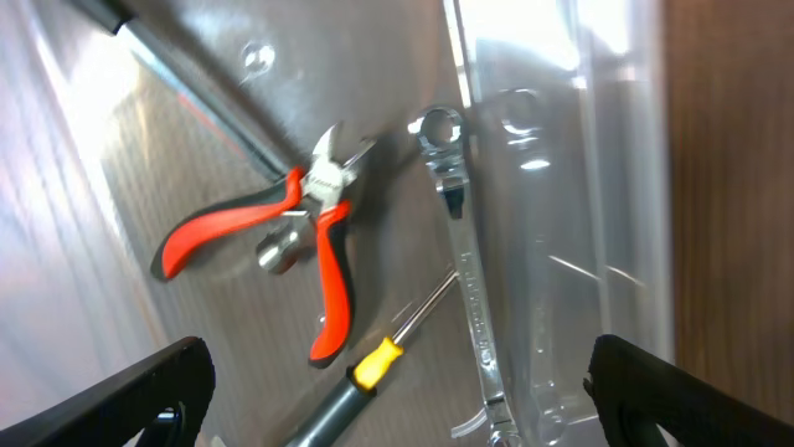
Query: If you traced a finger across the picture starting from its right side, would it hit the pliers seen at (307, 191) after the silver wrench seen at (442, 149)?
Result: Yes
Query: If I nudge the silver wrench seen at (442, 149) away from the pliers seen at (307, 191), which way does it travel in the photo, left or right?
Result: Right
